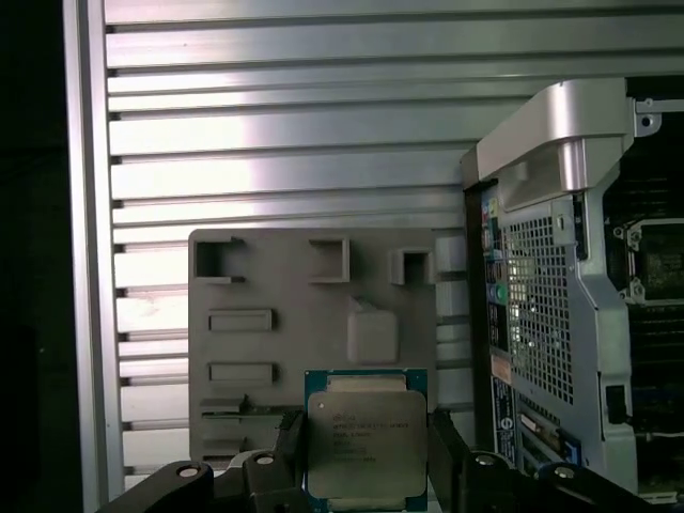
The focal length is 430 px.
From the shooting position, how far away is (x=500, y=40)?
0.388 meters

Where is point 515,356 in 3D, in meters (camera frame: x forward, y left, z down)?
(0.316, -0.132, 0.072)

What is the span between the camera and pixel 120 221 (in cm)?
37.9

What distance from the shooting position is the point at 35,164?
1200 mm

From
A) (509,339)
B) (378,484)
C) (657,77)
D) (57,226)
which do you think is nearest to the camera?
(378,484)

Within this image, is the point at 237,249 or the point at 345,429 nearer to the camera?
the point at 345,429

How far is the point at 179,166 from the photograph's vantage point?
381mm

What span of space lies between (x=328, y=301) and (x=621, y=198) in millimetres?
271

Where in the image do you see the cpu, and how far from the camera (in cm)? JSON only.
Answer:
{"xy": [366, 442], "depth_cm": 15.0}

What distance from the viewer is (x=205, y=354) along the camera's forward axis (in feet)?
1.216

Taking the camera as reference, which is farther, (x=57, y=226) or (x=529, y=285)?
(x=57, y=226)

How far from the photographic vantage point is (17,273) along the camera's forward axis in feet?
3.940

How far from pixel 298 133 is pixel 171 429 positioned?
0.289 meters

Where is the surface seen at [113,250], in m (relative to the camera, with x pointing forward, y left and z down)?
(0.380, 0.204, -0.009)

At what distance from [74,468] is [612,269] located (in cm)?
142.4

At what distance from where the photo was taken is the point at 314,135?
1.257 feet

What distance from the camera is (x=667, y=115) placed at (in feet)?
0.722

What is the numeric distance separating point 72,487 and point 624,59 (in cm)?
155.0
